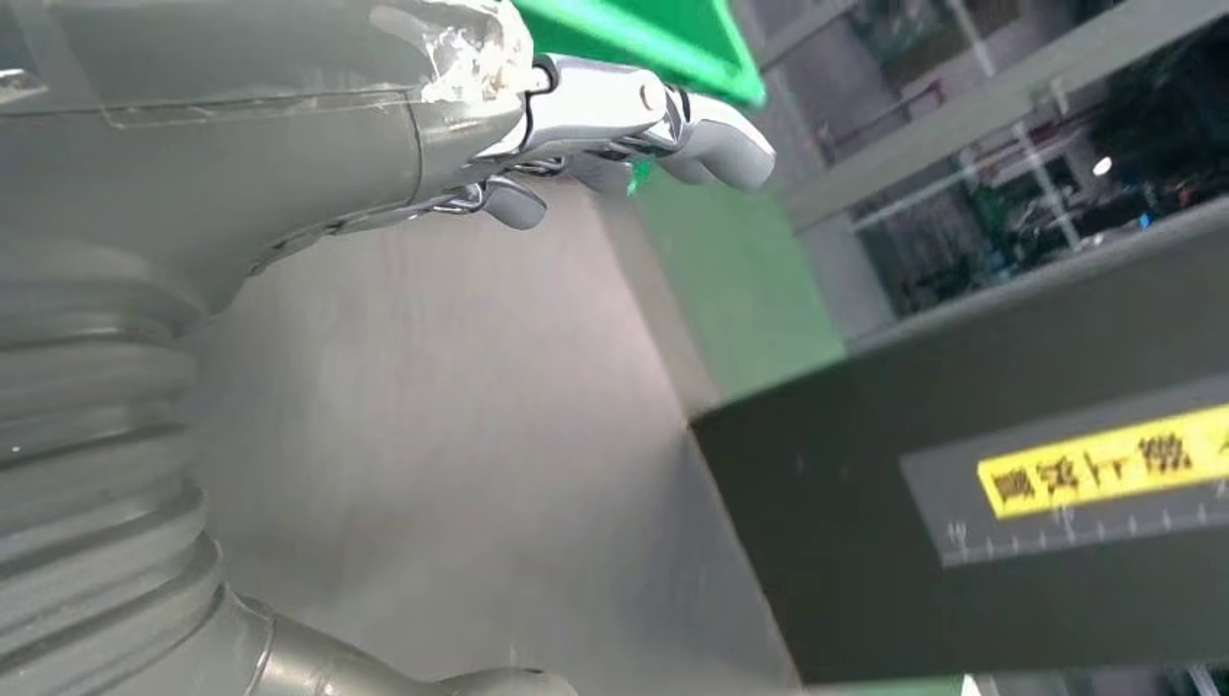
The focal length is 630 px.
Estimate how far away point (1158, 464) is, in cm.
22.1
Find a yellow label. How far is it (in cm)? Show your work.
Location: (1167, 453)
Edges: (1101, 432), (1115, 498)
Size in the image = sqrt((1115 - 1101)^2 + (498 - 432)^2) = 67 px
True size: about 2.5 cm
Depth = focal length * true size / size in the image = 630 * 2.5 / 67 = 23.5 cm
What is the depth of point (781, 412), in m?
0.299
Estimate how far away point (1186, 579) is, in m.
0.222
